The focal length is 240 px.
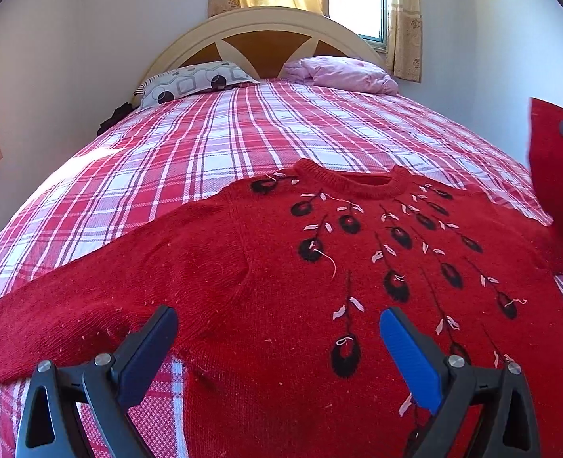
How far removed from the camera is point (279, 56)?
4.300 feet

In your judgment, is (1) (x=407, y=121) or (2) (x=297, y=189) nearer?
(2) (x=297, y=189)

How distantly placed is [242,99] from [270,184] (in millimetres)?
670

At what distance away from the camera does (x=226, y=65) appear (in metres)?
1.042

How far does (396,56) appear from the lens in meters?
1.291

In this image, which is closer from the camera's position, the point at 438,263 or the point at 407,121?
the point at 438,263

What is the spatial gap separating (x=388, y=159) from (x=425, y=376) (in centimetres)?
37.5

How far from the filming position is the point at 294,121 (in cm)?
54.5

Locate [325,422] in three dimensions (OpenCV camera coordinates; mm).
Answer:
(24, 103, 99)

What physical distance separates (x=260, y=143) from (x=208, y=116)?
1.139ft

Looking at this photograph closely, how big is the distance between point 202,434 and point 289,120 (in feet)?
1.928

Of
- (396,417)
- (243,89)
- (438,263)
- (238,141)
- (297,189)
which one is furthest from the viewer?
(243,89)

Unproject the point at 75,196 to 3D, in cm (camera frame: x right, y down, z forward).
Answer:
(-34.6, -5.8, 30.0)

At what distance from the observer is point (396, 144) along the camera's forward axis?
1.464ft

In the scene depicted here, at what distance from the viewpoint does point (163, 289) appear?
16.7 centimetres

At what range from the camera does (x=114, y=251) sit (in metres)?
0.203

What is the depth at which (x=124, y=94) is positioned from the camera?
1273 mm

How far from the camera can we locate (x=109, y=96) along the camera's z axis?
125.1cm

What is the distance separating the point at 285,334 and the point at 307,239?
0.092 metres

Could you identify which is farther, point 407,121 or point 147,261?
point 407,121

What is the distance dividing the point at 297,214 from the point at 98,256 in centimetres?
21.1

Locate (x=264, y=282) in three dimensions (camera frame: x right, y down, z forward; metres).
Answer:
(-0.012, 0.039, 0.174)

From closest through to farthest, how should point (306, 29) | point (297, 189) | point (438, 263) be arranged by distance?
point (438, 263), point (297, 189), point (306, 29)
